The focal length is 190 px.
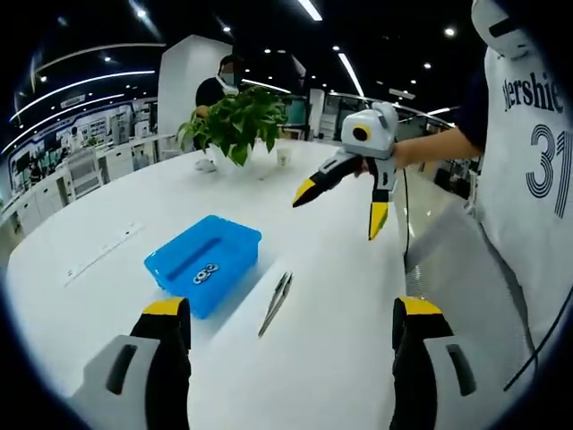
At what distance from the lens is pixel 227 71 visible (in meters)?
1.15

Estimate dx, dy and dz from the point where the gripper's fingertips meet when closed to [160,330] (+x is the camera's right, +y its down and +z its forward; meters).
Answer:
(-0.063, -0.006, -0.056)

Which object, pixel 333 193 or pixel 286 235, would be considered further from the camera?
pixel 333 193

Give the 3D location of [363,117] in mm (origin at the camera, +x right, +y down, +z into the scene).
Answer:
(100, -134, 220)

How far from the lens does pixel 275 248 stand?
1.175 feet

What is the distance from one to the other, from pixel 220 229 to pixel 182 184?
1.301 feet

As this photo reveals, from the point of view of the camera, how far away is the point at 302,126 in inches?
67.61

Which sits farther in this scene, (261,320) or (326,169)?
(326,169)

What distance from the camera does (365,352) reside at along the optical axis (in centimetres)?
18.3

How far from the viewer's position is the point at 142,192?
20.94 inches

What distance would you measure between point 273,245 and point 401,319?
0.30 metres

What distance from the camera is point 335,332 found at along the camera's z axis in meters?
0.21

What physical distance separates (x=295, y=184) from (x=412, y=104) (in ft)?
20.79

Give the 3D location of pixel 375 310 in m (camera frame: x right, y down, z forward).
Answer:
(0.132, 0.145, 0.242)

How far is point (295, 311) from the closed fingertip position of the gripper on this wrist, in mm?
147

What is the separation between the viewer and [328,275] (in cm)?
30.7

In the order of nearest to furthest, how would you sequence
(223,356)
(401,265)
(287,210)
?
(223,356), (401,265), (287,210)

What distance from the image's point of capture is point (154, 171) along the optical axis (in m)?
0.74

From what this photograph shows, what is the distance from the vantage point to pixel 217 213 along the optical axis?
449 mm

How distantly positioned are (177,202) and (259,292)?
1.281 feet

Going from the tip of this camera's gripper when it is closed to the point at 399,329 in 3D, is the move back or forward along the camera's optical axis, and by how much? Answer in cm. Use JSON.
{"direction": "back", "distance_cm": 4.3}

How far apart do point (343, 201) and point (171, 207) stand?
51.4 centimetres

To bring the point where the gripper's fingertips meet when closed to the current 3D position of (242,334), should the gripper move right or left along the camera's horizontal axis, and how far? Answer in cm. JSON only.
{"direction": "left", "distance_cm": 6.4}

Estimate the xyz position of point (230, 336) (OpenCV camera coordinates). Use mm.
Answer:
(-75, 153, 196)

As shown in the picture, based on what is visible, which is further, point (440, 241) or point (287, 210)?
point (287, 210)

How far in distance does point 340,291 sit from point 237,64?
67.76 inches

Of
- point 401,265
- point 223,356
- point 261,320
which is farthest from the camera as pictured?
point 401,265
